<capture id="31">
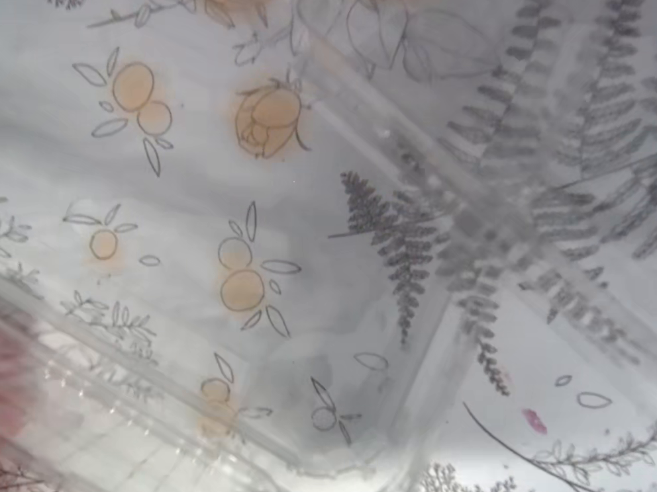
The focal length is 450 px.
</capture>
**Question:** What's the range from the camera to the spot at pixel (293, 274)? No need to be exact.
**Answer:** Around 126 millimetres

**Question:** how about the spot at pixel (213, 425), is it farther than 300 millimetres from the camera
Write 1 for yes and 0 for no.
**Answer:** 0

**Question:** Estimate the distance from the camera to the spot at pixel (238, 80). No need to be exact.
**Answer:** Around 125 millimetres

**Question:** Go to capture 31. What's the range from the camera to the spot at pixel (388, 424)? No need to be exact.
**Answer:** Around 126 millimetres

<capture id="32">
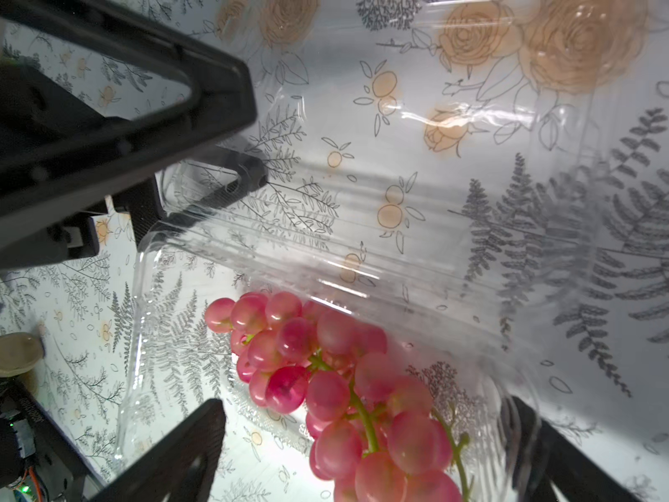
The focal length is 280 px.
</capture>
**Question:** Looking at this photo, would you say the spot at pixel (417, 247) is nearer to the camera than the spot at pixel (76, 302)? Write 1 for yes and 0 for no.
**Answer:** 1

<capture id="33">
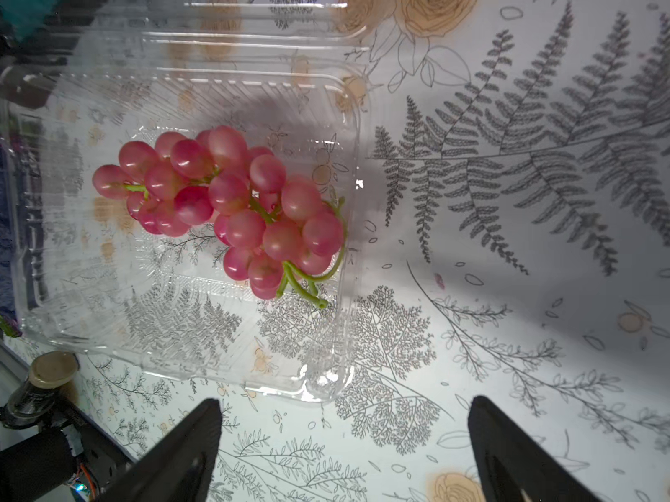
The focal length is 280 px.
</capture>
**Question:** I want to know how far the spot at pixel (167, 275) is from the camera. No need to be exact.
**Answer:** Around 248 millimetres

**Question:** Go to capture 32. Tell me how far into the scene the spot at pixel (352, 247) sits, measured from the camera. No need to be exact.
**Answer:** Around 150 millimetres

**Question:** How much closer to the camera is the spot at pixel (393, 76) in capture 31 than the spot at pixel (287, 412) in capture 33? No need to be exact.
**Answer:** 73 millimetres

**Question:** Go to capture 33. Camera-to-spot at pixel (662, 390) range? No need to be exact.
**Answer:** Around 108 millimetres

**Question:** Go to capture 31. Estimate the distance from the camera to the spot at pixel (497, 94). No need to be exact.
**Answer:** Around 125 millimetres

